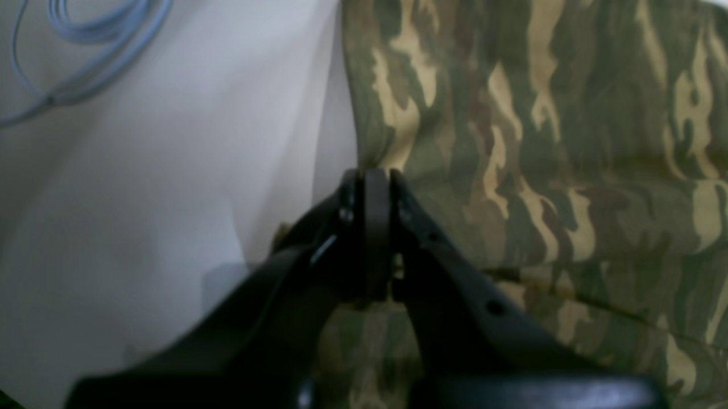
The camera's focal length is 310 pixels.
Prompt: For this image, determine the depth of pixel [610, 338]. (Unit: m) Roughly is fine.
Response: Roughly 0.15 metres from the viewpoint.

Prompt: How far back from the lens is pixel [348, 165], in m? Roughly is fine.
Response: That's 0.18 metres.

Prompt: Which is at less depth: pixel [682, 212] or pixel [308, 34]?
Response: Pixel [682, 212], I think.

